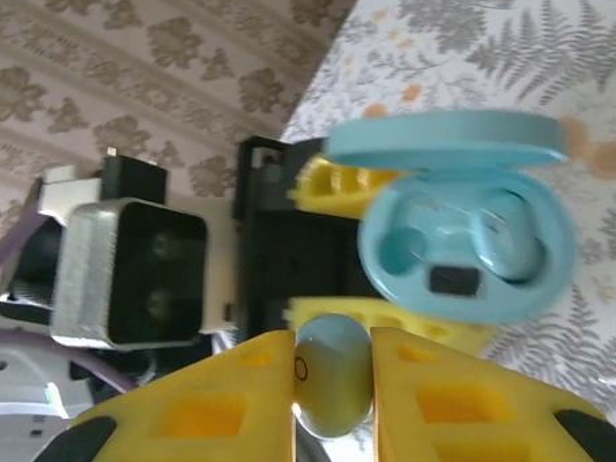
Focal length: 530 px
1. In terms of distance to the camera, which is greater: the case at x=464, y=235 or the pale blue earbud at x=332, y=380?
the case
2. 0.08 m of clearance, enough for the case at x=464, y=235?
yep
